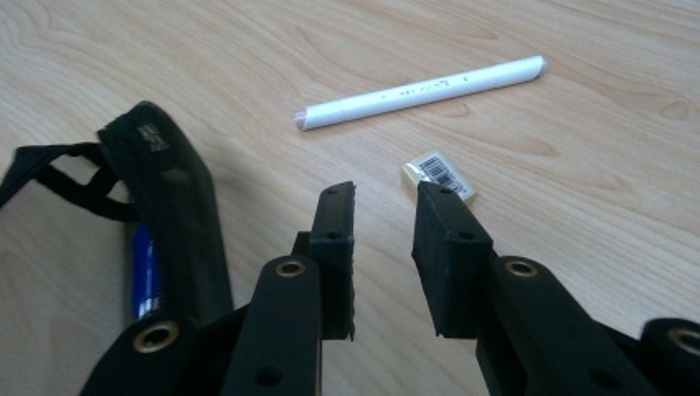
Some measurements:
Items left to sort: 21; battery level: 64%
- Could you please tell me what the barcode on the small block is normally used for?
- Scanning to identify a product
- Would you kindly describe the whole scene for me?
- A two-jawed gripper reaches over a light wood-grain surface. Ahead of it are a long white cylindrical object with some markings and a small block with a barcode label. On the left is a dark case with a strap, with something blue beside it.
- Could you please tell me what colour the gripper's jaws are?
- The gripper's jaws are black.
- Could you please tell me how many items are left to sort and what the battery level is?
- There are 21 items left to sort, and the battery level is 64%.
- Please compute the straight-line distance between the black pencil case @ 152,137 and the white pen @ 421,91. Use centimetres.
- 13.8 cm
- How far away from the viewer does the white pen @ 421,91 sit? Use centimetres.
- Roughly 20.2 cm.
